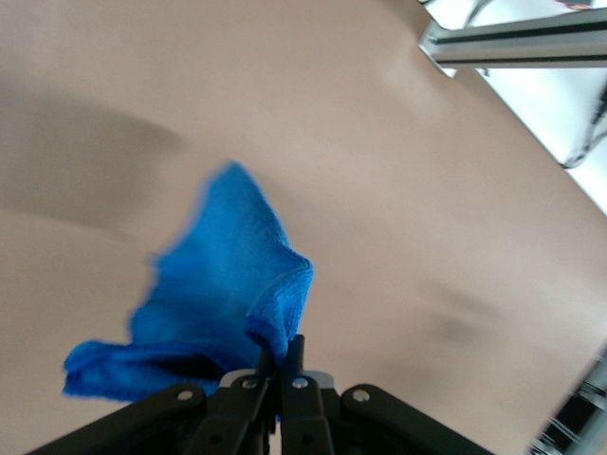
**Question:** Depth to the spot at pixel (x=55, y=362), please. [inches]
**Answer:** Around 18.3 in.

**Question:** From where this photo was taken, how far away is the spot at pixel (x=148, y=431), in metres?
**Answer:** About 0.097 m from the camera.

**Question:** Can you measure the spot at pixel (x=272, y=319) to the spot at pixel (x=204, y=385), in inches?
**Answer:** Somewhere around 1.6 in.

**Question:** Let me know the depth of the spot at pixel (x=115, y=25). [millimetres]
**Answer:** Estimated at 370 mm.

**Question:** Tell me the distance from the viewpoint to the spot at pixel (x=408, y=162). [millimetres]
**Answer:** 590 mm.

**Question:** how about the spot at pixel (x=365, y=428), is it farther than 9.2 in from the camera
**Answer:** no

